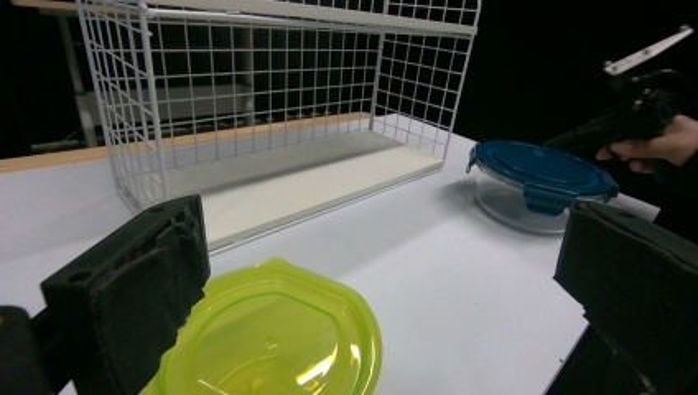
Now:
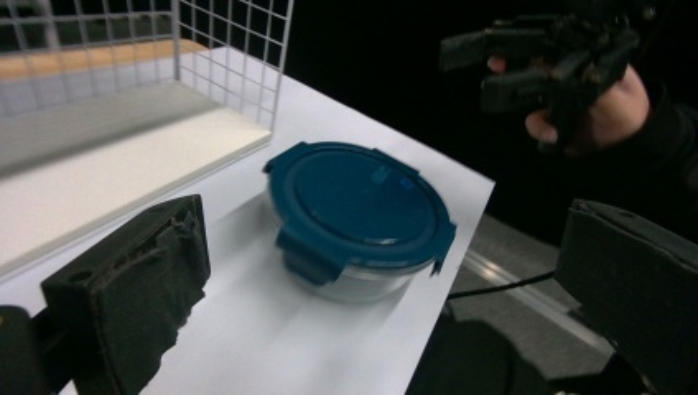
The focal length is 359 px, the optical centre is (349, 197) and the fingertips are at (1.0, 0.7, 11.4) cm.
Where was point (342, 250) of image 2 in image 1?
[532, 181]
